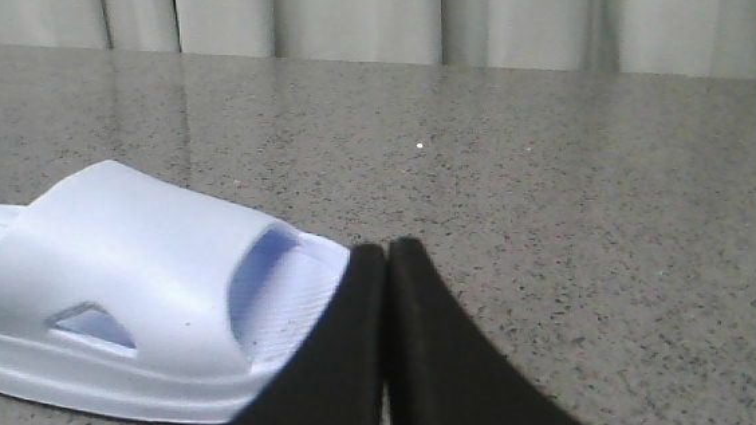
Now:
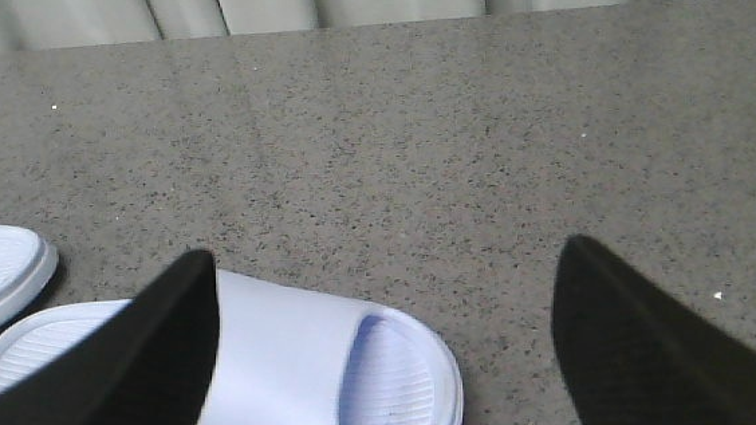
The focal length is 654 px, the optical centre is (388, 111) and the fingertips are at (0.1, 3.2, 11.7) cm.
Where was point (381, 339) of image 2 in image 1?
[294, 263]
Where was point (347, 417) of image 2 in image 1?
[241, 324]
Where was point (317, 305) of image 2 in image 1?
[215, 207]
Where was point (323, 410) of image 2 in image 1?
[212, 292]
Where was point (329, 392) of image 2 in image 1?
[219, 276]
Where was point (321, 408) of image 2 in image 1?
[209, 288]
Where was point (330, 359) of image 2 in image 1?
[223, 252]
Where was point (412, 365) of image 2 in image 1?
[320, 283]
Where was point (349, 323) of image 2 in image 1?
[250, 229]
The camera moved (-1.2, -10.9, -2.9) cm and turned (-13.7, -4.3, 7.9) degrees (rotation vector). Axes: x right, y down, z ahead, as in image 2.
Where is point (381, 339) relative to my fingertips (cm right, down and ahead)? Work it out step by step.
Match in image 1: (294, 263)
Lens distortion: small
With the camera's turn undone = (294, 263) rotated by (13.7, 4.3, -7.9) degrees = (356, 112)
Shift in y = 112 - 339 = -227 px
Pixels from centre = 112 - 111 = 1 px
Depth = (focal length * move down - pixels from centre * move ahead) / shift = (654 * (-10.9) - 1 * (-2.9)) / (-227) = (-7128.6 - (-2.9)) / (-227) = -7125.7 / (-227) = 31.4 cm
Right of the camera = (x - centre x) * depth / focal length = (381 - 388) * 31.4 / 654 = -0.3 cm
Down from the camera = (y - centre y) * depth / focal length = (339 - 111) * 31.4 / 654 = 10.9 cm
Offset = (right, down, depth) - fingertips = (-0.3, 10.9, 31.4) - (0.1, 3.2, 11.7) = (-0.4, 7.7, 19.7) cm
Between the fingers? no
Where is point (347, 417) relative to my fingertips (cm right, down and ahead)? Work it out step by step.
Match in image 1: (241, 324)
Lens distortion: small
With the camera's turn undone = (241, 324) rotated by (13.7, 4.3, -7.9) degrees = (316, 173)
Shift in y = 173 - 417 = -244 px
Pixels from centre = 173 - 111 = 62 px
Depth = (focal length * move down - pixels from centre * move ahead) / shift = (654 * (-10.9) - 62 * (-2.9)) / (-244) = (-7128.6 - (-179.8)) / (-244) = -6948.8 / (-244) = 28.5 cm
Right of the camera ~ -1.7 cm
Down from the camera ~ 13.2 cm
Offset = (right, down, depth) - fingertips = (-1.7, 13.2, 28.5) - (0.1, 3.2, 11.7) = (-1.8, 10.0, 16.8) cm
Between the fingers? no
